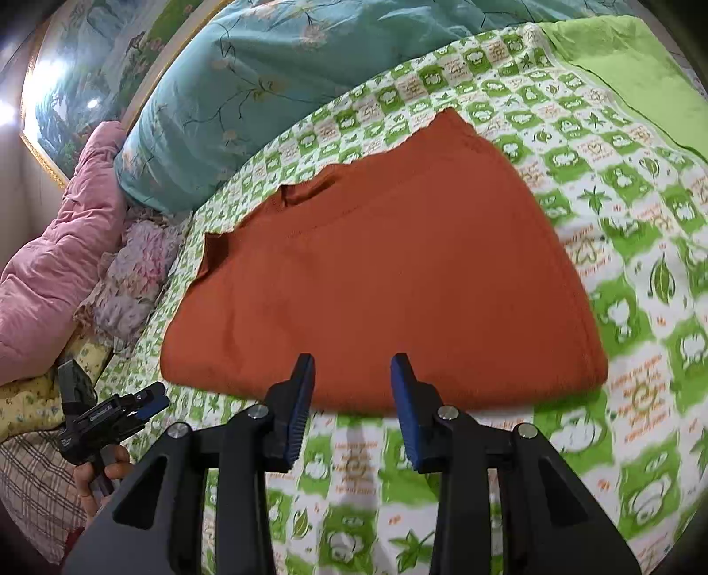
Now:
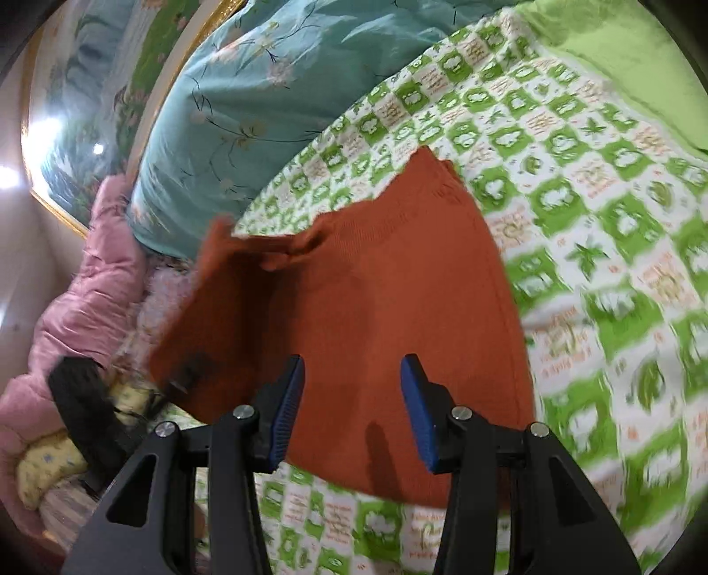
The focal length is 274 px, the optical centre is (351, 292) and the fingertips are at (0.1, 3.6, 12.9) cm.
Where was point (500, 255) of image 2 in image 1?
[528, 189]
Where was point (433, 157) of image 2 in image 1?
[457, 119]
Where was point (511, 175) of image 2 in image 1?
[525, 142]
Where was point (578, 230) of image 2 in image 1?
[584, 181]
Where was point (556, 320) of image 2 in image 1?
[578, 236]
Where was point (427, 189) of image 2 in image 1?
[451, 140]
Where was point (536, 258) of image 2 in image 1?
[552, 196]
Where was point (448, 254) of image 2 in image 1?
[474, 187]
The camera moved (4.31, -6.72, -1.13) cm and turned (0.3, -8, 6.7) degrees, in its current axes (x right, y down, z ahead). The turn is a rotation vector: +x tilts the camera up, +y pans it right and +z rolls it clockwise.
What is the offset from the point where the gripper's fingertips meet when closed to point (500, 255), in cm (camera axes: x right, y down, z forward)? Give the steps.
Match in image 1: (528, 189)
Lens distortion: too large to triangulate
Depth ≈ 16.7 cm
Right of the camera ≈ 10.3 cm
Down from the camera ≈ -2.5 cm
From the fingertips = (right, down, depth) - fingertips = (10.3, -2.5, 16.7) - (0.1, 3.6, 12.9) = (10.2, -6.1, 3.8) cm
Between the fingers? no
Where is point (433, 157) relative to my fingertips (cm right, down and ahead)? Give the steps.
Match in image 1: (457, 119)
Lens distortion: too large to triangulate
Depth ≈ 22.3 cm
Right of the camera ≈ 7.6 cm
Down from the camera ≈ -12.6 cm
From the fingertips = (right, down, depth) - fingertips = (7.6, -12.6, 22.3) - (0.1, 3.6, 12.9) = (7.5, -16.2, 9.4) cm
Between the fingers? no
